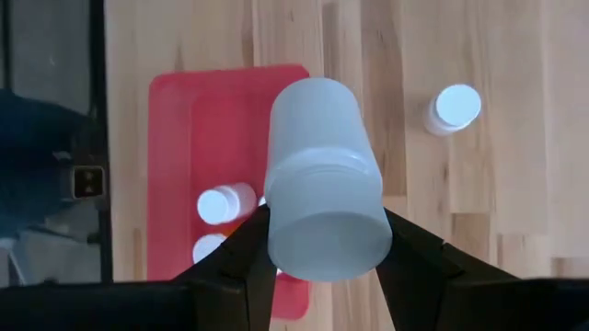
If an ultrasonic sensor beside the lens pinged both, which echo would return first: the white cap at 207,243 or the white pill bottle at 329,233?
the white pill bottle
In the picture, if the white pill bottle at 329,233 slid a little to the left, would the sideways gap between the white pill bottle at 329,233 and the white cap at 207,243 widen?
no
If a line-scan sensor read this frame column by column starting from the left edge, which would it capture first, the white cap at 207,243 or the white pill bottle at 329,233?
the white cap
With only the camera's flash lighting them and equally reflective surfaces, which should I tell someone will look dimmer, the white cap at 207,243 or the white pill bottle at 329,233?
the white cap
